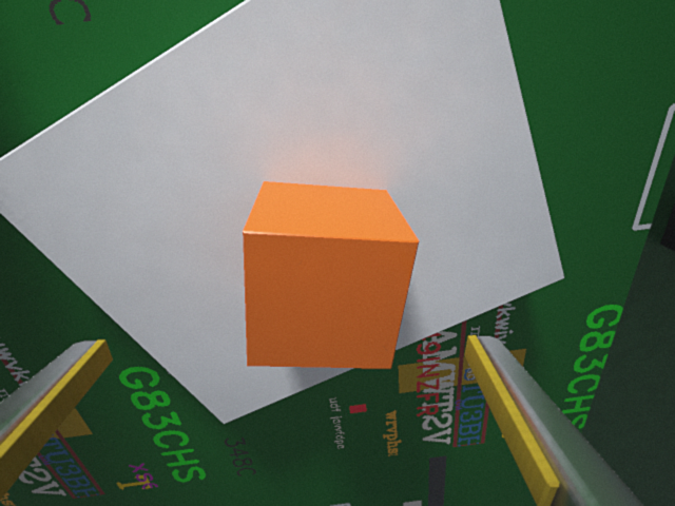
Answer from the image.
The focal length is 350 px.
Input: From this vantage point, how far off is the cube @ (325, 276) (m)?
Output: I'd estimate 0.103 m.
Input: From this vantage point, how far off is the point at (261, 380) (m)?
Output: I'd estimate 0.186 m.
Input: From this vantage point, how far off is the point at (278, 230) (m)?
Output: I'd estimate 0.097 m.
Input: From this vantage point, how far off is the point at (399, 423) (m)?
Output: I'd estimate 0.277 m.
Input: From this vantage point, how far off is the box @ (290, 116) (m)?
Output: I'd estimate 0.128 m.
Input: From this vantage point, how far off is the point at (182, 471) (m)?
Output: I'd estimate 0.286 m.
